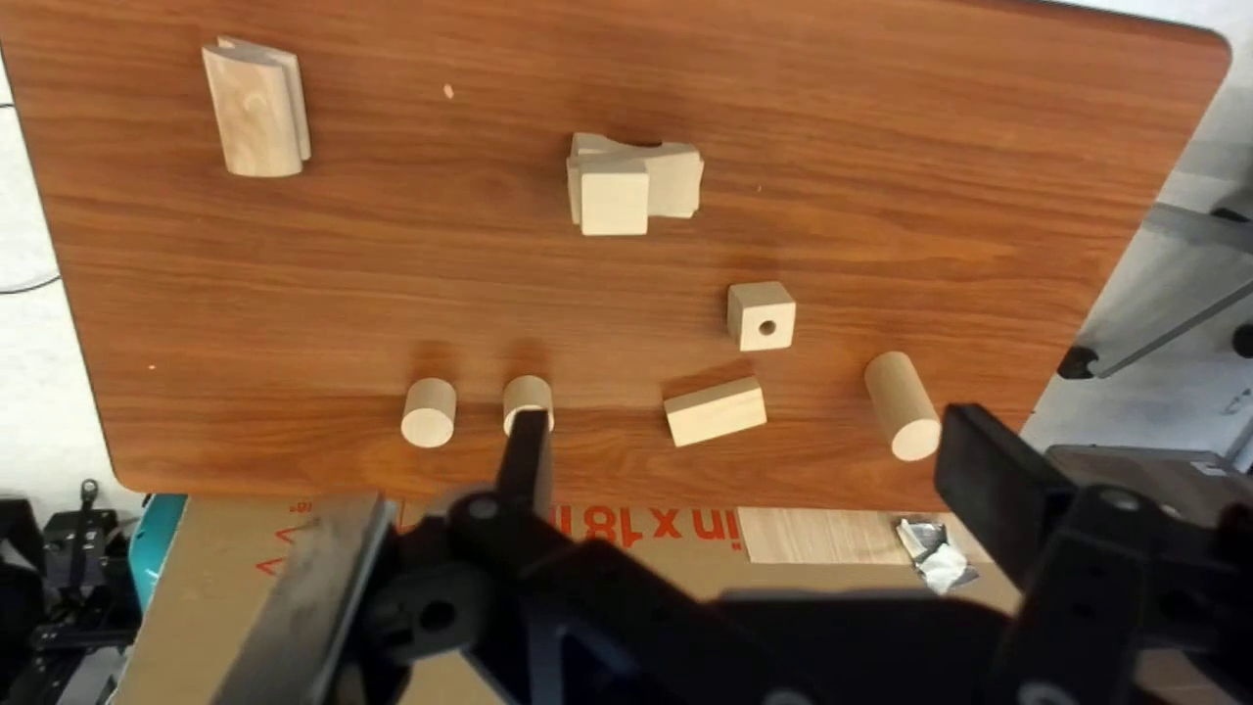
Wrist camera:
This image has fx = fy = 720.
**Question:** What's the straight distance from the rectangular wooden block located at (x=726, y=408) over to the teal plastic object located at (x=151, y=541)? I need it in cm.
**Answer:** Roughly 36.6 cm in a straight line.

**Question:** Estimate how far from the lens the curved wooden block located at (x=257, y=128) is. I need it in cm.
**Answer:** About 31.1 cm.

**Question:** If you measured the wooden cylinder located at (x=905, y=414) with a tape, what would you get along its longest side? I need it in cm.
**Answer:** Estimated 6.8 cm.

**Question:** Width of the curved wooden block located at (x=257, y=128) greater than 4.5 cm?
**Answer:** no

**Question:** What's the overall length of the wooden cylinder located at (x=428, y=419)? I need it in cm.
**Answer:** Approximately 4.0 cm.

